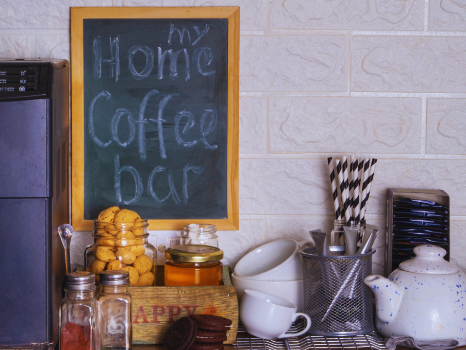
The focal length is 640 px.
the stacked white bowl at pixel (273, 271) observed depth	81.1 centimetres.
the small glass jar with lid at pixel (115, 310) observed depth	73.5 centimetres.
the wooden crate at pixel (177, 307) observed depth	74.8 centimetres.
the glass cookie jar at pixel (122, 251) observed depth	78.4 centimetres.
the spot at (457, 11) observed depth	88.3 centimetres.
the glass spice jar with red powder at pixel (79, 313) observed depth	71.5 centimetres.
